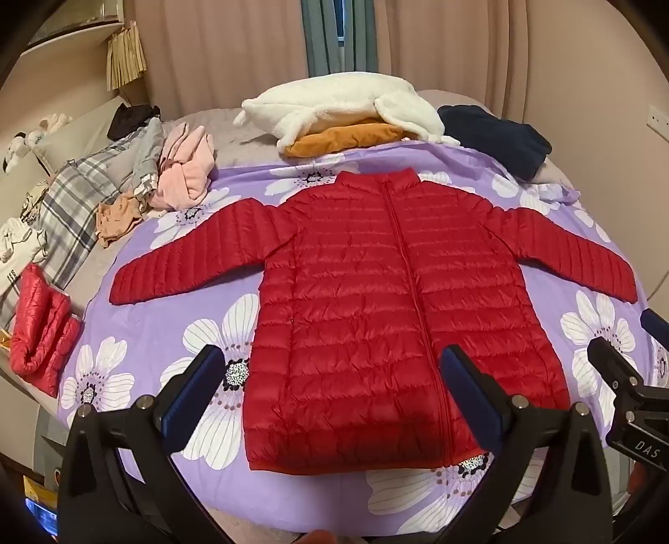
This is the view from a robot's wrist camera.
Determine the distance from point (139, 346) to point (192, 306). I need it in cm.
about 12.0 cm

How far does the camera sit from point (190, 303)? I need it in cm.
about 37.9 cm

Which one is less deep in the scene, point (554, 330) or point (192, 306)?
point (554, 330)

